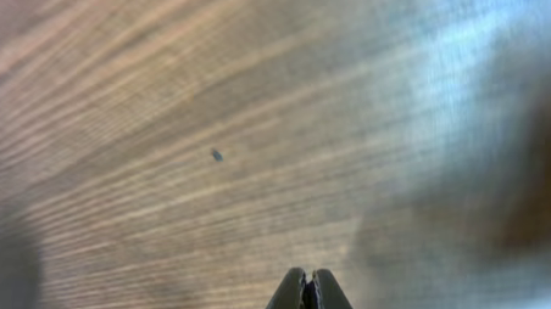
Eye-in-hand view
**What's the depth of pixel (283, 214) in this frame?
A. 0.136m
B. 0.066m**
A

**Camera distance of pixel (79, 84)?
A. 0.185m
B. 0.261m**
A

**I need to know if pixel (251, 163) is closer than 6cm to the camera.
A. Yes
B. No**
B

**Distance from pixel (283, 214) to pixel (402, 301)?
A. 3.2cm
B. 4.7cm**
B

